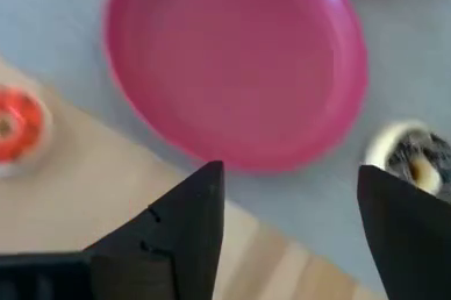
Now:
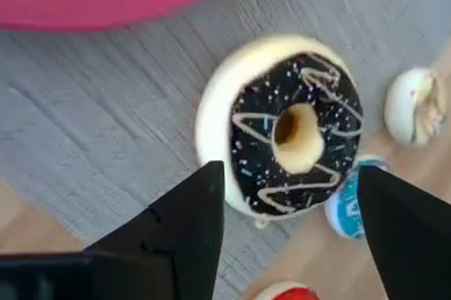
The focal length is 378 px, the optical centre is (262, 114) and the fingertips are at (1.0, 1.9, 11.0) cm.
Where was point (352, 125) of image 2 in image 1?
out of view
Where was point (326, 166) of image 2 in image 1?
[447, 187]
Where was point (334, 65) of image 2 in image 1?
[424, 131]
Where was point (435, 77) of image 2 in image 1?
out of view
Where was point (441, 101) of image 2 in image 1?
out of view
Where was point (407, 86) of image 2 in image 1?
out of view
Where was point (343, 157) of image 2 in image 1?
out of view
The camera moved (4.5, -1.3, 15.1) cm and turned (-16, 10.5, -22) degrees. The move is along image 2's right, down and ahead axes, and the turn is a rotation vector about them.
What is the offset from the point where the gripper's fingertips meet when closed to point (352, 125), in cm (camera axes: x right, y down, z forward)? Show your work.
In image 1: out of view, so can't triangulate
Depth by eye ≈ 18.4 cm
Right of the camera = (x - centre x) · depth / focal length = (352 - 262) · 18.4 / 378 = 4.4 cm
Down from the camera = (y - centre y) · depth / focal length = (125 - 114) · 18.4 / 378 = 0.5 cm
Offset = (right, down, depth) - fingertips = (4.4, 0.5, 18.4) - (1.0, 1.9, 11.0) = (3.4, -1.4, 7.4) cm
Would closing now pinch that exact spot? no
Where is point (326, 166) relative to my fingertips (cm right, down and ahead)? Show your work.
In image 1: (447, 187)
Lens distortion: small
Without the rotation = (447, 187) rotated by (16, -10.5, 22) degrees = (347, 127)
Disparity in y = 127 - 166 = -39 px
Pixels from centre = 127 - 114 = 13 px
Depth = (focal length · move down - pixels from centre · move ahead) / disparity = (378 · (-1.3) - 13 · 15.1) / (-39) = (-491.4 - 196.3) / (-39) = -687.7 / (-39) = 17.6 cm
Right of the camera = (x - centre x) · depth / focal length = (326 - 262) · 17.6 / 378 = 3.0 cm
Down from the camera = (y - centre y) · depth / focal length = (166 - 114) · 17.6 / 378 = 2.4 cm
Offset = (right, down, depth) - fingertips = (3.0, 2.4, 17.6) - (1.0, 1.9, 11.0) = (2.0, 0.5, 6.6) cm
Would closing now pinch that exact spot? no
